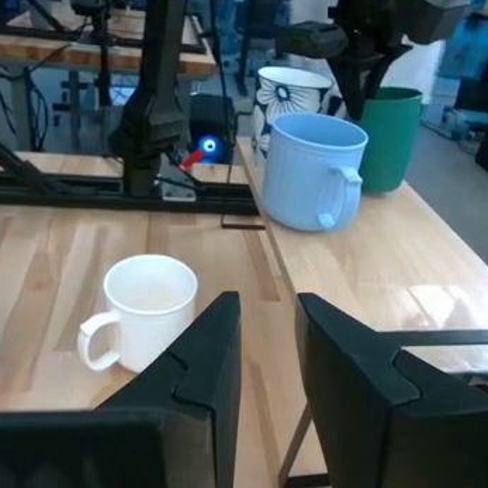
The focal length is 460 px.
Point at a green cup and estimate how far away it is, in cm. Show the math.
Pixel: (393, 110)
Opposite edges: (383, 192), (392, 88)
Apparent span = √((392 − 383)² + (192 − 88)²) = 104 px
Actual span ≈ 11.6 cm
Distance from the camera = focal length × actual span / apparent span = 460 × 11.6 / 104 = 51.3 cm
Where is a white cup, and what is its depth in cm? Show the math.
Pixel: (148, 281)
Opposite edges: (116, 362), (169, 258)
Apparent span = √((169 − 116)² + (362 − 258)²) = 117 px
Actual span ≈ 11.1 cm
Distance from the camera = focal length × actual span / apparent span = 460 × 11.1 / 117 = 43.6 cm
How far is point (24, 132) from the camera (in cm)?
171.5
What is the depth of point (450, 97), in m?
4.567
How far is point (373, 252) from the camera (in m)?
0.414
